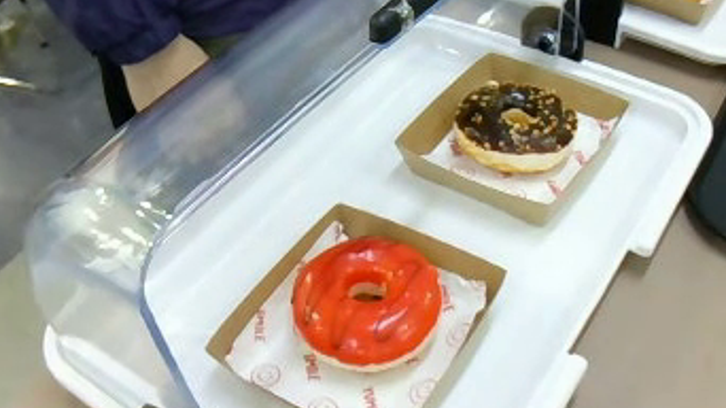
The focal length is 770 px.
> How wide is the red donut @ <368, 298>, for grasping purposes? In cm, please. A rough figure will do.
9 centimeters
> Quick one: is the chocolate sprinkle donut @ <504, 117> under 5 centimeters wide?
no
